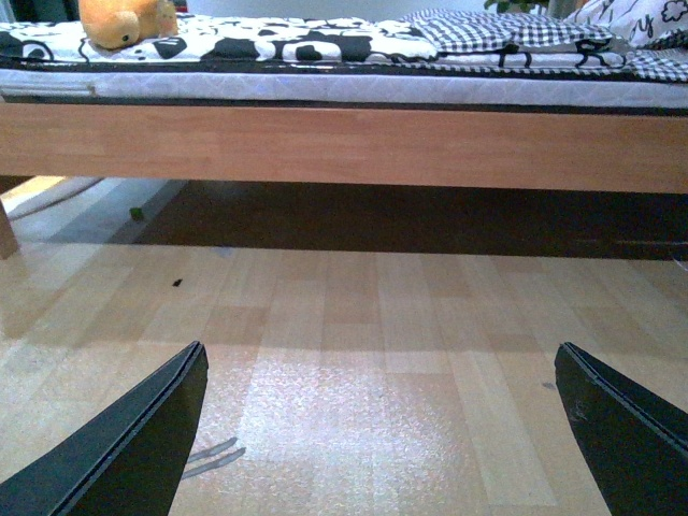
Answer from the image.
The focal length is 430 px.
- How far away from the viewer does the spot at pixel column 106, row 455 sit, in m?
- 0.066 m
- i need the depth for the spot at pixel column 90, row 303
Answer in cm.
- 101.0 cm
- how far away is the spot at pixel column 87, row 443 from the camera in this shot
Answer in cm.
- 6.8 cm
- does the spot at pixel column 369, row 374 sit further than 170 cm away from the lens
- no
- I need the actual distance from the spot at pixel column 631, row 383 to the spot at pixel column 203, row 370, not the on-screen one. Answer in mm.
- 91 mm
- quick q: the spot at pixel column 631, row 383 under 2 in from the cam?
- no
